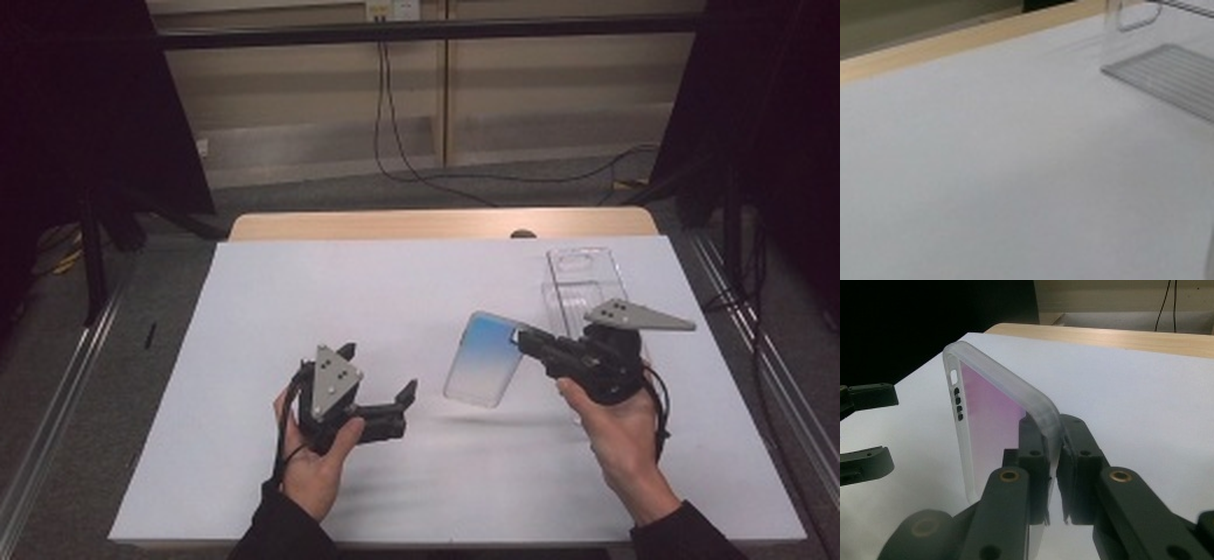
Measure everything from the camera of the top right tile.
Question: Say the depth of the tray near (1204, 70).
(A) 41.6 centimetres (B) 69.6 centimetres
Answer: A

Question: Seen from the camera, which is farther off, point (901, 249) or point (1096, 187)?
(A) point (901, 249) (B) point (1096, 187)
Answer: B

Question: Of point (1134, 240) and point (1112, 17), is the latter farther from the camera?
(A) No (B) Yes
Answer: B

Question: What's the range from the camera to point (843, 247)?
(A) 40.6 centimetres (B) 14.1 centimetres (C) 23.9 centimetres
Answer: C

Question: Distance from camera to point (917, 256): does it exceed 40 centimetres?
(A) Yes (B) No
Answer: B

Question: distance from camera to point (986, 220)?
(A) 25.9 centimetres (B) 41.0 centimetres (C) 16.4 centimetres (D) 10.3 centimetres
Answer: A

